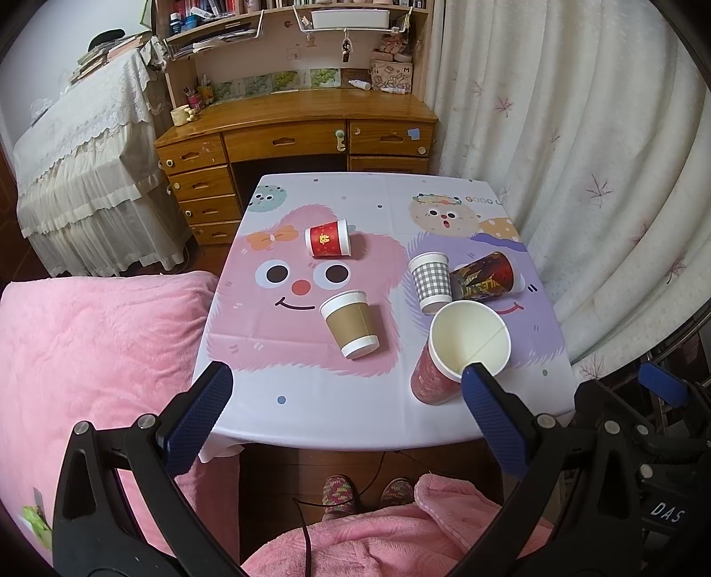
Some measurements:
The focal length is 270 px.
If an editor dragged the two together until they overlapped, respecting occlusion by depth, which of the dark red-gold cup near 482,275 or the large red cup near 462,351 would stay fully visible?
=> the large red cup
A horizontal scan of the image sees the small red cup near 328,239 before the large red cup near 462,351. At which edge, right or left, does the scan finish?
=> right
Does the right side of the frame lie nearer to the dark red-gold cup near 482,275 than the left side does?
=> yes
Which side of the large red cup near 462,351, left or right in the camera view, faces away from the small red cup near 328,239?
=> right
